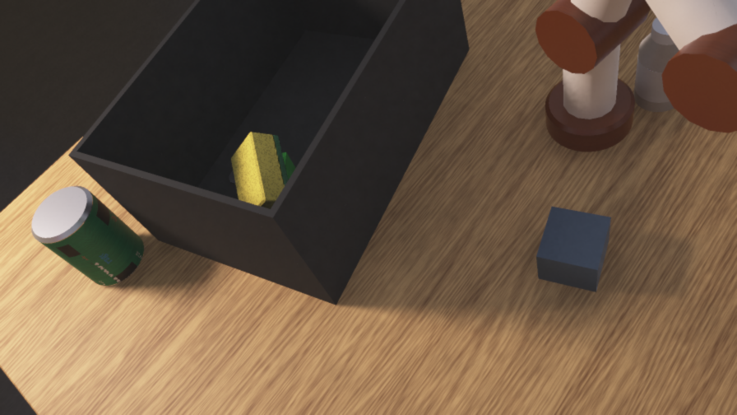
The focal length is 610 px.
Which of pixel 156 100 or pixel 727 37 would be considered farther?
pixel 156 100

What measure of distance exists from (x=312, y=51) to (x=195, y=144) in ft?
0.74

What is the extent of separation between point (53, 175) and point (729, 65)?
83.5 centimetres

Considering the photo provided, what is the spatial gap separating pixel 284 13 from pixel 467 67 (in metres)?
0.27

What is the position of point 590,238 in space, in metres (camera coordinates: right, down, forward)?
(0.200, 0.028, 0.556)

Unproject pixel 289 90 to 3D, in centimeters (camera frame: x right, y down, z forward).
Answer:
(-10.7, -16.0, 83.8)

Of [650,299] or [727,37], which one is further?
[650,299]

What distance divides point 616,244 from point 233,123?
49.4 cm

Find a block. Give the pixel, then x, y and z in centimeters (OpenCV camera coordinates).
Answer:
(573, 248), at (18.5, 3.7, 55.5)

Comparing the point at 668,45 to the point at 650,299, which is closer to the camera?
the point at 650,299

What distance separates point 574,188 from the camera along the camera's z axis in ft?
2.10

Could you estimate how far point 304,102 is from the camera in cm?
81.7

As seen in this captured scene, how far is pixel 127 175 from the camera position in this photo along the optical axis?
1.923 ft

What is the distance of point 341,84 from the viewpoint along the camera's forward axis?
817mm

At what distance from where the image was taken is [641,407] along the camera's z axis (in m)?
0.51

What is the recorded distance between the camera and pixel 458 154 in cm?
70.4

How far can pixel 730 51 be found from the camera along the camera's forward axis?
40.3 cm

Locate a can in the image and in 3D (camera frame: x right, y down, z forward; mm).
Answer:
[87,235], at (-302, 31, 662)

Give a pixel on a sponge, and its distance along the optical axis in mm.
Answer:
(259,170), 648 mm

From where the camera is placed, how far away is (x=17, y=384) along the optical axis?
0.69 meters
